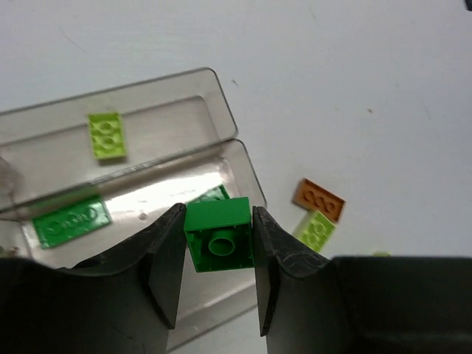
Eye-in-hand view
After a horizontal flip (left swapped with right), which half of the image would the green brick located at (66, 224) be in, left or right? Right
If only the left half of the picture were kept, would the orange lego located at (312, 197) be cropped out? Yes
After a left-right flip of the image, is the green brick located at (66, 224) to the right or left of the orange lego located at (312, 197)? Right
